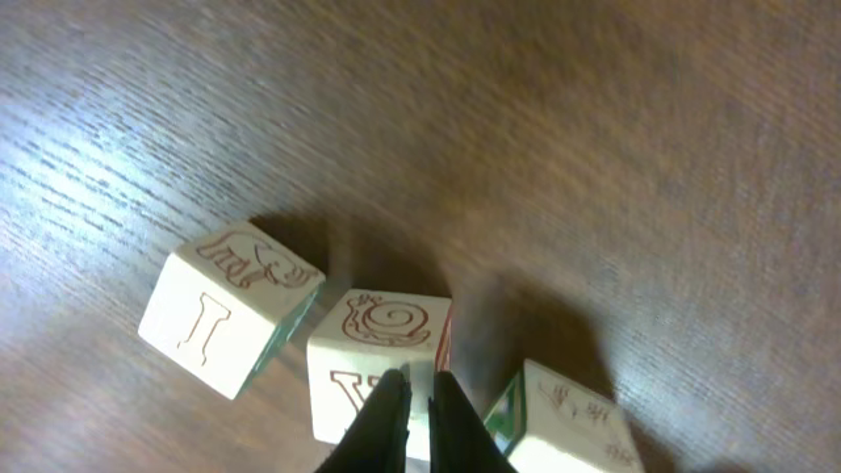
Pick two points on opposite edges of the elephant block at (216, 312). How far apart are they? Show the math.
True span ~ 3.9 cm
Opposite edges: (181, 364), (269, 238)
Span in the image = sqrt((269 - 181)**2 + (364 - 238)**2) = 154 px
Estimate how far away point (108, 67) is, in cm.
12.1
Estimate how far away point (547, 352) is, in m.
0.12
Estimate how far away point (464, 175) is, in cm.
11.0
